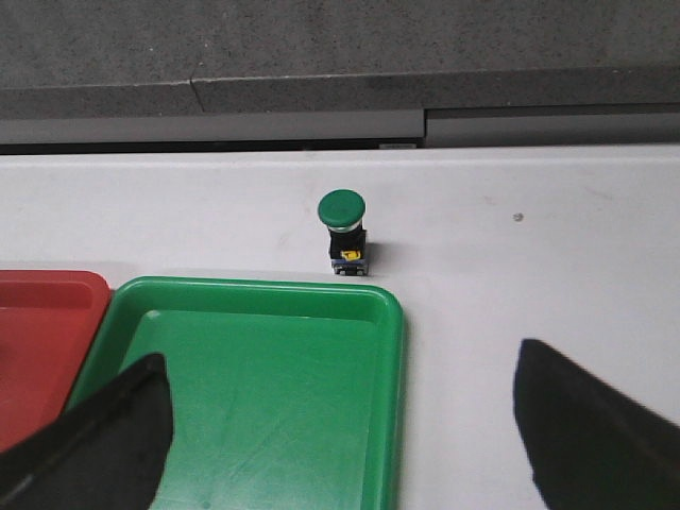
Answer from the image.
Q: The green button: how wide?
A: 37 millimeters
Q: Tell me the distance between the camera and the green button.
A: 412 millimeters
